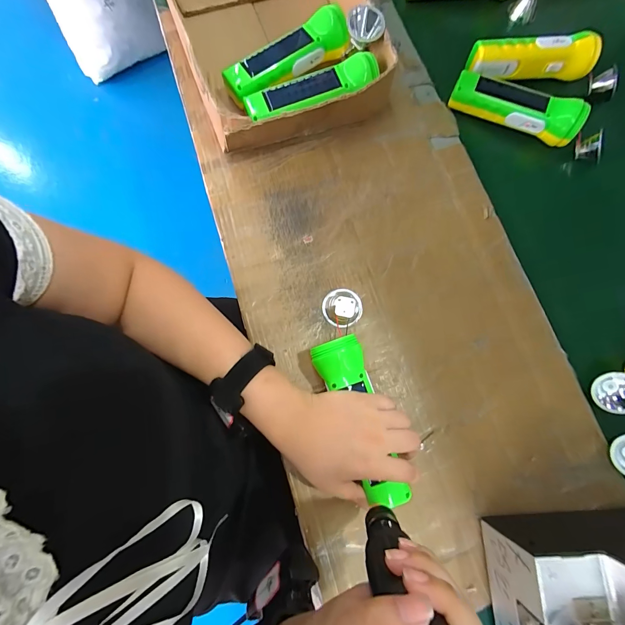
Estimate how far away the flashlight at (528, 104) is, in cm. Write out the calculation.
Edges: (451, 94), (583, 126)
Physical span ≈ 18.1 cm
Span in pixels = √((583 − 451)² + (126 − 94)²) = 136 px
Focal length ≈ 320 px
Distance from the camera = focal length × physical span / span in pixels = 320 × 18.1 / 136 = 42.6 cm
